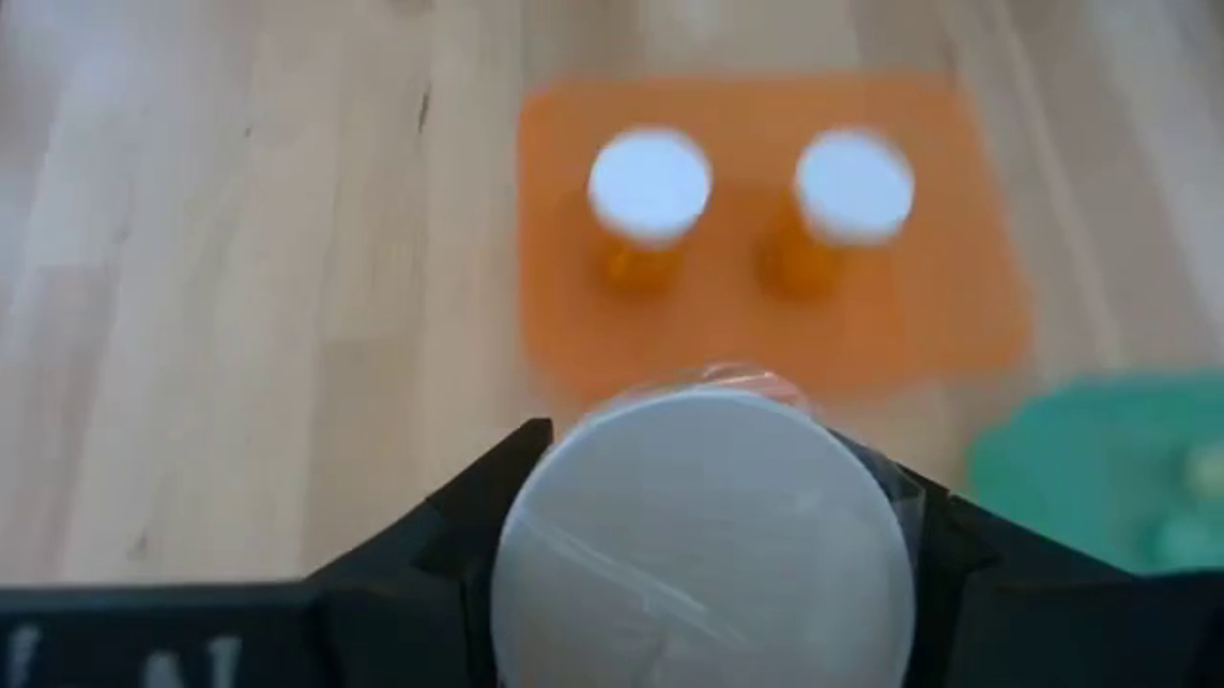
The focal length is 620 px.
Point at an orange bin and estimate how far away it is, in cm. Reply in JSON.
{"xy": [920, 318], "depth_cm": 28.6}
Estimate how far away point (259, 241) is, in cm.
29.1
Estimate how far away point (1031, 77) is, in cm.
33.6
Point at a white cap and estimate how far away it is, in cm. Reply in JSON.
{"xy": [647, 188], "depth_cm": 22.5}
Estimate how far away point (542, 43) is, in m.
0.334
